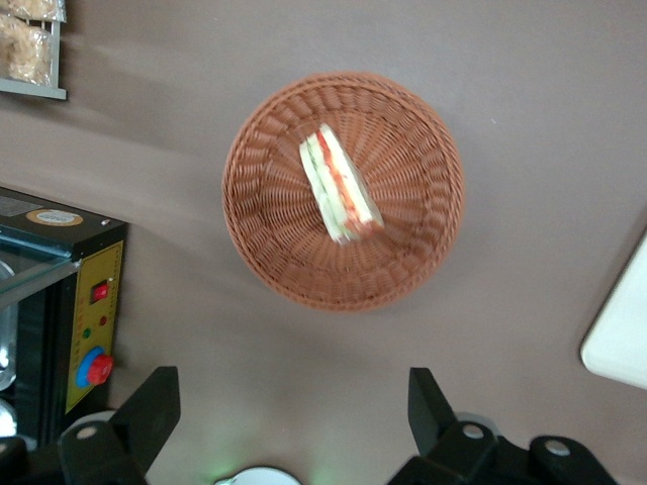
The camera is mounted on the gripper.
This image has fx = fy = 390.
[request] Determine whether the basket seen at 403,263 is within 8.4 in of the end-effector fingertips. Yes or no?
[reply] no
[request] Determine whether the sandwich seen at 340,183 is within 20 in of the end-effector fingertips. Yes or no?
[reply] yes
